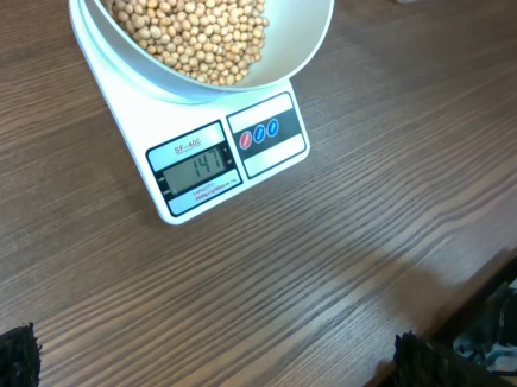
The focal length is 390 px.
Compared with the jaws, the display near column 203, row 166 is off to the left.
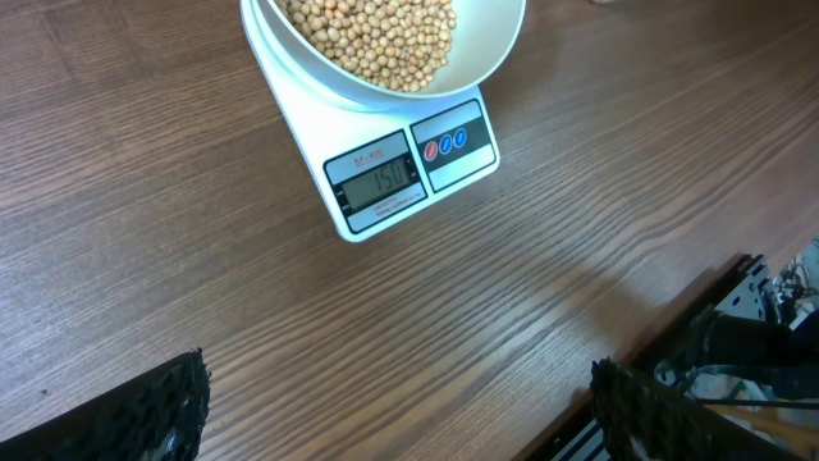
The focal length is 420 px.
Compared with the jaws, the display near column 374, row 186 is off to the left.
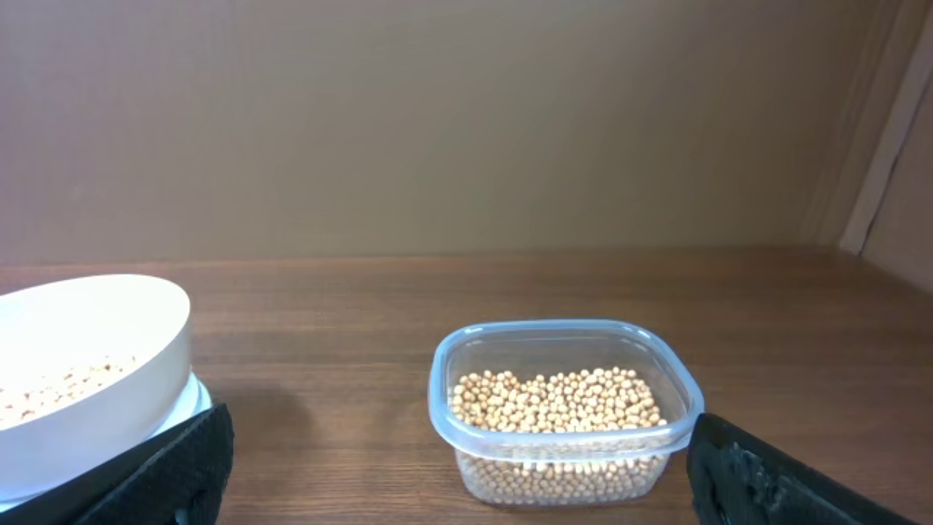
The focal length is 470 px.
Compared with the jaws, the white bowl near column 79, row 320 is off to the left.
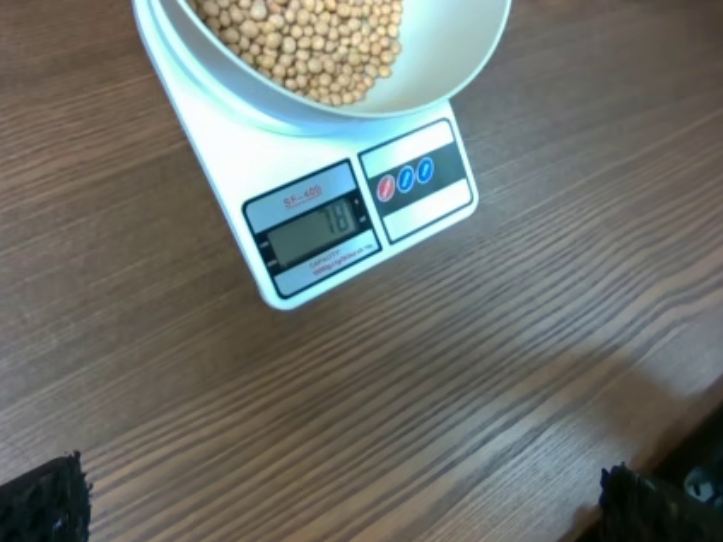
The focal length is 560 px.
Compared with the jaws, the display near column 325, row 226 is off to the left.
